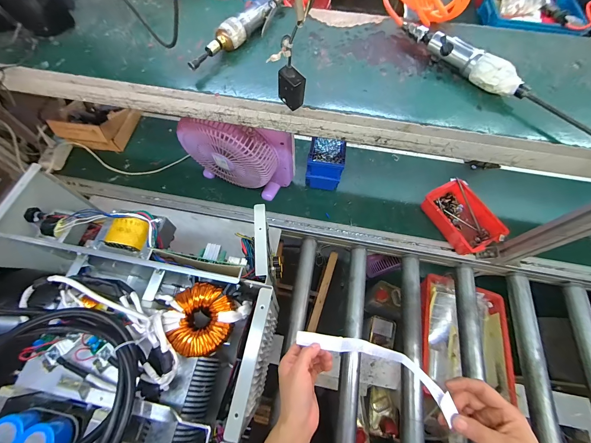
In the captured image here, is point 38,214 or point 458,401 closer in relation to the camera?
point 458,401

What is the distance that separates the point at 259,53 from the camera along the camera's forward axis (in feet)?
1.577

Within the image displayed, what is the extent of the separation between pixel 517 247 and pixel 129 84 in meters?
0.922

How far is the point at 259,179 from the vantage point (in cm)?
67.7

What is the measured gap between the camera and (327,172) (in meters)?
0.740

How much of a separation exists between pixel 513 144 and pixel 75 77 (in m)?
0.739

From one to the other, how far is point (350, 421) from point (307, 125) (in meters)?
0.641

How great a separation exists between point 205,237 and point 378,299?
776 millimetres

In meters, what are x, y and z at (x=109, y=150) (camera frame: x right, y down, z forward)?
(-0.614, -0.235, 0.848)

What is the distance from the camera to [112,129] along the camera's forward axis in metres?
0.820

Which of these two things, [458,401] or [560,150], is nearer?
[458,401]

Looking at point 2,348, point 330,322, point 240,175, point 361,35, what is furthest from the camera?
point 330,322

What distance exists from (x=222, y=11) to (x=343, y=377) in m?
0.862

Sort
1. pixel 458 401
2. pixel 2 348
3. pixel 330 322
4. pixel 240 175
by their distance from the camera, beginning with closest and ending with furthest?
pixel 458 401, pixel 2 348, pixel 240 175, pixel 330 322

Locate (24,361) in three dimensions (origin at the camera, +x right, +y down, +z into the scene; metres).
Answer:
(-0.459, 0.238, 0.439)

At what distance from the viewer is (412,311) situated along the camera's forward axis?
2.238 ft

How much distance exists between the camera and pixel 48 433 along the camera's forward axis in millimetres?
360

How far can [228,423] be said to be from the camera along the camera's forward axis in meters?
0.349

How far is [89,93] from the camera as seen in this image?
474 mm

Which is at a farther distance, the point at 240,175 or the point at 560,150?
the point at 240,175

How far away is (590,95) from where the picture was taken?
43.6cm

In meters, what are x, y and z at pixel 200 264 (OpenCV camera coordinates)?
(-0.164, 0.073, 0.448)

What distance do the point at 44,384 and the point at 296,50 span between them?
2.339 feet
